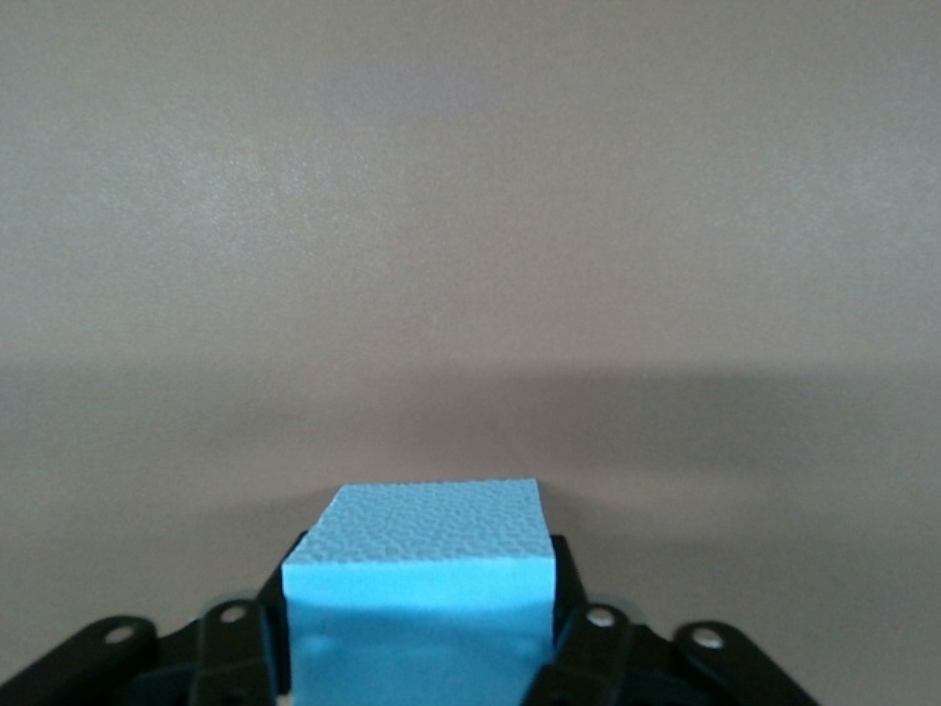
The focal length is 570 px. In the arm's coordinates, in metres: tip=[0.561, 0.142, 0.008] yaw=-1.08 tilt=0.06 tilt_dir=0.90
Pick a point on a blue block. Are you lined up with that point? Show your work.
Blue block: at (419, 589)
Where the gripper would land: (436, 562)
Error right in the image ≈ 0.000 m
Error up in the image ≈ 0.013 m, ignoring height (the point only appears below the landing spot because of the viewpoint)
Image right, in the arm's axes = (cos(yaw), sin(yaw)) = (cos(-1.08), sin(-1.08)) = (0.471, -0.882)
Image up, in the arm's axes = (-sin(yaw), cos(yaw)) = (0.882, 0.471)
Move = error right × image right + error up × image up = 0.000 × (0.471, -0.882) + 0.013 × (0.882, 0.471) = (0.011, 0.006) m
New position = tip + move = (0.561, 0.142) + (0.011, 0.006) = (0.572, 0.148) m
Distance to move = √(0.011² + 0.006²) = 0.013 m
Lined up (within 0.02 m)? 0.013 < 0.02, so yes
